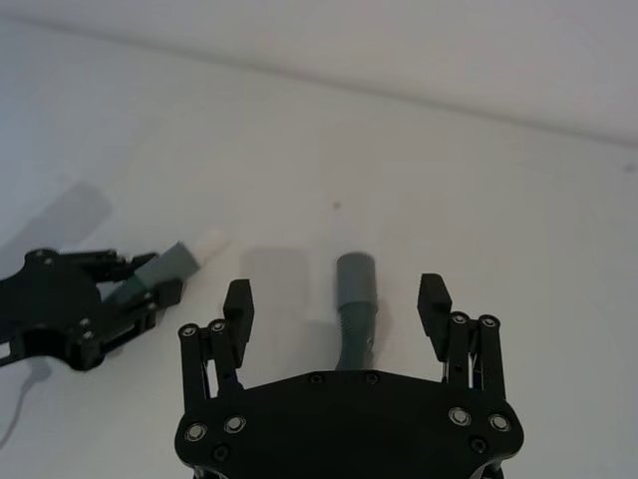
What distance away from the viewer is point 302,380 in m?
0.12

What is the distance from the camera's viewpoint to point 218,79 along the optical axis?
43.8 centimetres

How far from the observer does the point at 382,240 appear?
309mm

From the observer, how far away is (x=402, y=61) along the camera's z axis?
37.2 cm

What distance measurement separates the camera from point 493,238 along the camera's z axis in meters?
0.31

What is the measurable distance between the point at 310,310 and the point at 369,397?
0.545 ft

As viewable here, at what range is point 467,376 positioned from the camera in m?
0.13

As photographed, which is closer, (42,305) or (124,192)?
(42,305)

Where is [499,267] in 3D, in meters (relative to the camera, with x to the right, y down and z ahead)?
(0.135, 0.022, 0.295)

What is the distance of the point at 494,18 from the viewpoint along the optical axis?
1.026 ft

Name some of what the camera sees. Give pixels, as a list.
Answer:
- open socket cuff (356,283)

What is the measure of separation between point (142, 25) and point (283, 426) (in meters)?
0.48

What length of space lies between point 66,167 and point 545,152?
0.45m

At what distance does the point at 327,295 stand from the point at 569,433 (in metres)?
0.17

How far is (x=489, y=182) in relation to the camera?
0.35 m

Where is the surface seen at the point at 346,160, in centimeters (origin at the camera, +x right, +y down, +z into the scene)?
(2.4, -7.3, 36.4)

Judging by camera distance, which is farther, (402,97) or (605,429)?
(402,97)

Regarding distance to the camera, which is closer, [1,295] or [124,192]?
[1,295]
